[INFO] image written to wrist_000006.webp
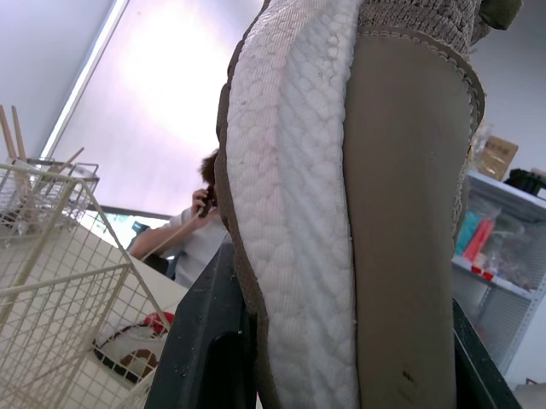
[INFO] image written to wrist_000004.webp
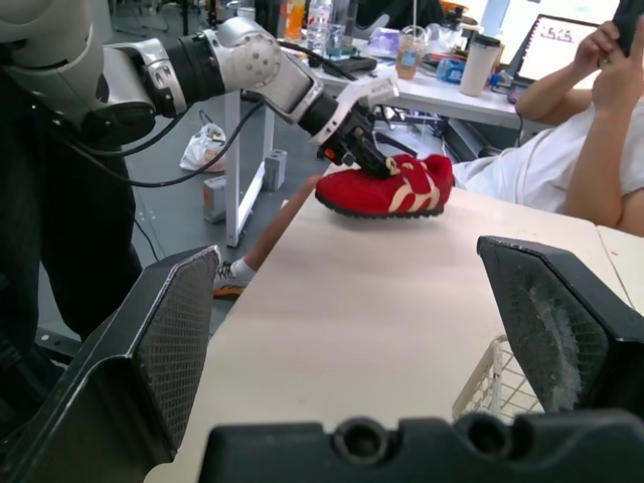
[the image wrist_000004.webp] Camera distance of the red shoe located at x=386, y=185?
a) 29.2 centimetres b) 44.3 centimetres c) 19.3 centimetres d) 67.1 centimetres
b) 44.3 centimetres
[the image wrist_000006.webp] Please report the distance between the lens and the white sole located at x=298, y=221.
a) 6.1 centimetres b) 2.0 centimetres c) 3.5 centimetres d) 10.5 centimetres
a) 6.1 centimetres
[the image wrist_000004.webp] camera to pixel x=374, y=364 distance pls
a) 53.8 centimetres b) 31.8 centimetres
b) 31.8 centimetres
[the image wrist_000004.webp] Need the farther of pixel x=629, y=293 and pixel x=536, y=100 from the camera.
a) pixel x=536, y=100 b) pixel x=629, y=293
a) pixel x=536, y=100
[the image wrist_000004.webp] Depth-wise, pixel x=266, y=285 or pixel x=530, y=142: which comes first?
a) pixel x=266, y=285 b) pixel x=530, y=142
a) pixel x=266, y=285
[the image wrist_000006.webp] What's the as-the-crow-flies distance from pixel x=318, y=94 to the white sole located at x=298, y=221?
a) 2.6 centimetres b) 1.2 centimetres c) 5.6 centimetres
a) 2.6 centimetres
